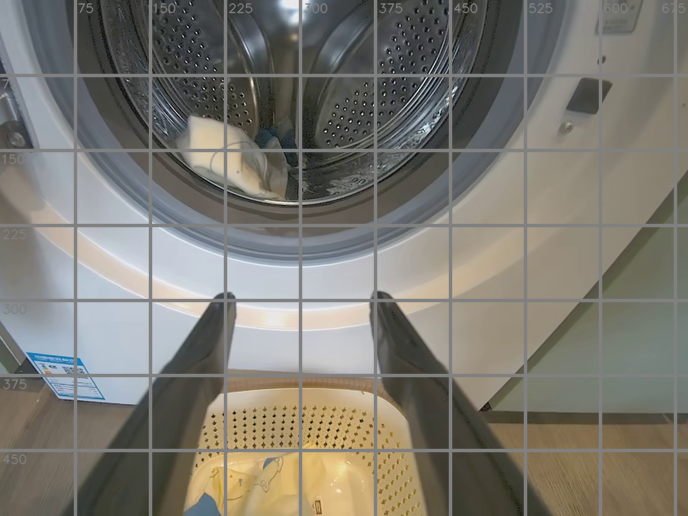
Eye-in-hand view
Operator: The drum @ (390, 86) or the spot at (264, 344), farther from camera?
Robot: The drum @ (390, 86).
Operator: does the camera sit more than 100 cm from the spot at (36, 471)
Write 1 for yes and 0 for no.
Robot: 0
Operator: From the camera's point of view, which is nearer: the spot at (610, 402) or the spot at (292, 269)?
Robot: The spot at (292, 269).
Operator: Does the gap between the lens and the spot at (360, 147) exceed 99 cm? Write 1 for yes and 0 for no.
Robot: 0
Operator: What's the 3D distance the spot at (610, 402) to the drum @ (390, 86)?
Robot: About 56 cm.
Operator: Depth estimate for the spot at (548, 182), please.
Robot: About 29 cm.
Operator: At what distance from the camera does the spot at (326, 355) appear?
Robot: About 39 cm.
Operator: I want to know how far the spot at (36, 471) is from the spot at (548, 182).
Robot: About 67 cm.
